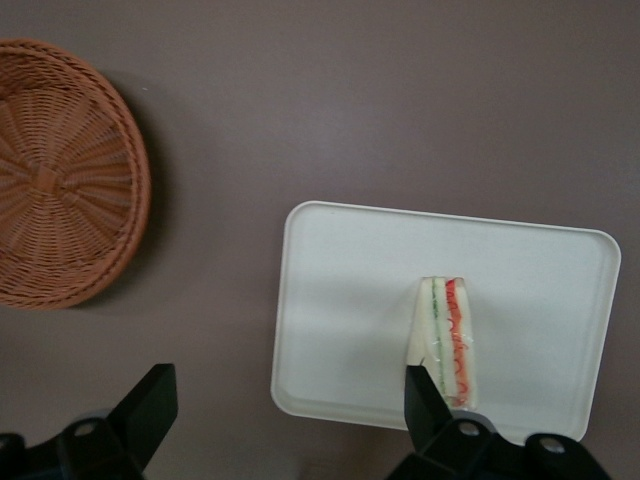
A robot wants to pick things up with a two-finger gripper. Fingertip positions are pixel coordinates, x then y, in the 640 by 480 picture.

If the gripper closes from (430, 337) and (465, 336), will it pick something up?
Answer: No

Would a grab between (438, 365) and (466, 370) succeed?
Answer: No

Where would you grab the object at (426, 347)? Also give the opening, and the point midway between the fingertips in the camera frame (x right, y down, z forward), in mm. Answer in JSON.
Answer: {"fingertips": [[408, 337], [487, 336]], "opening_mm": 85, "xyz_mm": [135, 100, 419]}

